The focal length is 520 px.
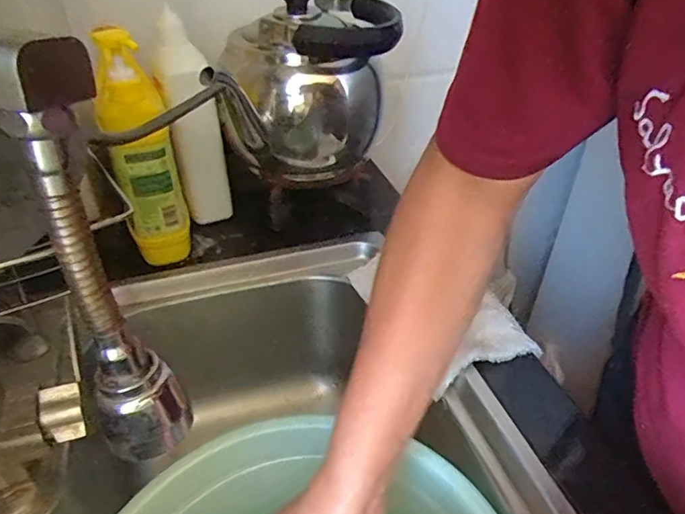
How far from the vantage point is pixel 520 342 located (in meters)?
0.508

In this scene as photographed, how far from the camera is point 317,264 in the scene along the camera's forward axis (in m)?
0.630

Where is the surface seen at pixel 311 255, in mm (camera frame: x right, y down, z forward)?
(-37, -1, 630)

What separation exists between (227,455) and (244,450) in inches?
0.69

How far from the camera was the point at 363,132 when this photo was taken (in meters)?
0.647

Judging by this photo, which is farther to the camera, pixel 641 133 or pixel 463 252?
pixel 463 252

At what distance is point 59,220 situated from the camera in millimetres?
181

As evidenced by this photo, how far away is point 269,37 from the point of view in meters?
0.564

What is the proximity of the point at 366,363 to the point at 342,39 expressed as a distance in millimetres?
391

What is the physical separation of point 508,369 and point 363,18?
480 mm

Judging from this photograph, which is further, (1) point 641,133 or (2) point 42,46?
(1) point 641,133

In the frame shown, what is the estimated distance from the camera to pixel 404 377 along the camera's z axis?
31.1 cm

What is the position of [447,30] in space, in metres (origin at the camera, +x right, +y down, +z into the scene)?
(0.171, -0.367, 0.868)

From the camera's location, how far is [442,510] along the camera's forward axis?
427 millimetres

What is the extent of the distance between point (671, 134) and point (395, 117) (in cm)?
70.7

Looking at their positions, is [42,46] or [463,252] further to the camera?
[463,252]

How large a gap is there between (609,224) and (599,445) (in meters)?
0.508

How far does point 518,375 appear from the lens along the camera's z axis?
0.496 m

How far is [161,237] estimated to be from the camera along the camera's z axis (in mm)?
582

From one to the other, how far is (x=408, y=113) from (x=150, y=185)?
1.612ft

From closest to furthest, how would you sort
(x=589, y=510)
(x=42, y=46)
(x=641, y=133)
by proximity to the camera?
(x=42, y=46), (x=641, y=133), (x=589, y=510)

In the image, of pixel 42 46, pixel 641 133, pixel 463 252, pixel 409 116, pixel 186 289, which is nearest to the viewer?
pixel 42 46

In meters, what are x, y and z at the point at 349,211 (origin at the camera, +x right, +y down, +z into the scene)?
(0.010, -0.060, 0.703)
